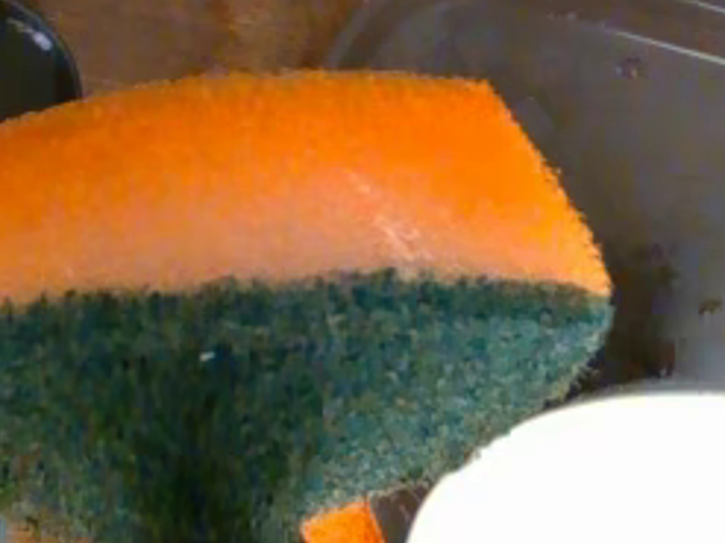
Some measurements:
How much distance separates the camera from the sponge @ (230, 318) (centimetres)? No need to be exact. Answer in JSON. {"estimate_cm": 6}
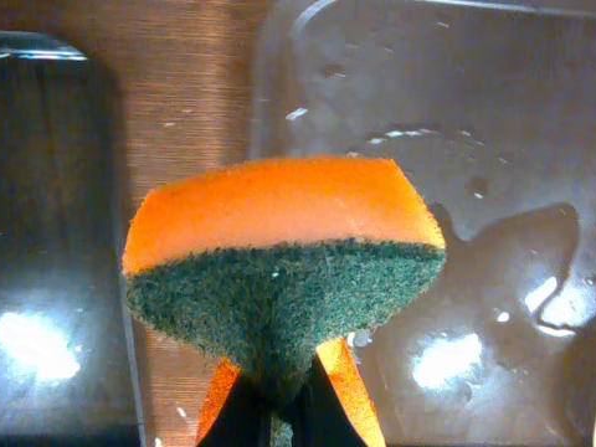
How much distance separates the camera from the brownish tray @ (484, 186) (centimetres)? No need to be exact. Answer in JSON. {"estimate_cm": 22}
